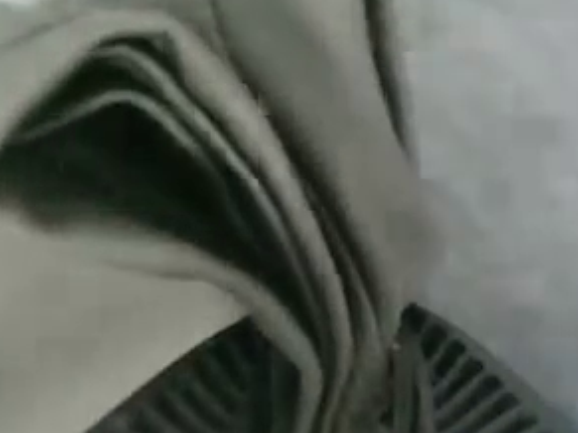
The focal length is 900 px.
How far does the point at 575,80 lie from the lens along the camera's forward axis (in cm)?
19.0

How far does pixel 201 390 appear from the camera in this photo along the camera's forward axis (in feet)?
0.365

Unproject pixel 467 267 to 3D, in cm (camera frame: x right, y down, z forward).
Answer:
(3.9, 1.1, 19.6)

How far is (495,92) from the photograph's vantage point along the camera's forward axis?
19.3cm

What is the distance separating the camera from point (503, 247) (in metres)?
0.194

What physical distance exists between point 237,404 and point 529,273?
4.01 inches

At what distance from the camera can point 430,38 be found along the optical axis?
0.194 metres

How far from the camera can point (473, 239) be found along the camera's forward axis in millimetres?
195

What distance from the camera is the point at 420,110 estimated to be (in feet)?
0.640

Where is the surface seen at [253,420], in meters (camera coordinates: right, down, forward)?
(-0.004, 0.024, 0.111)

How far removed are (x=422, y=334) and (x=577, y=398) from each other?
83mm

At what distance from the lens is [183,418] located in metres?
0.106

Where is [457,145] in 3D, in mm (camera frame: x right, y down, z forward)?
(37, -15, 195)

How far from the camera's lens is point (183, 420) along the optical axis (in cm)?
10.6

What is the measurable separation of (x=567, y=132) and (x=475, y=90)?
2.2 cm
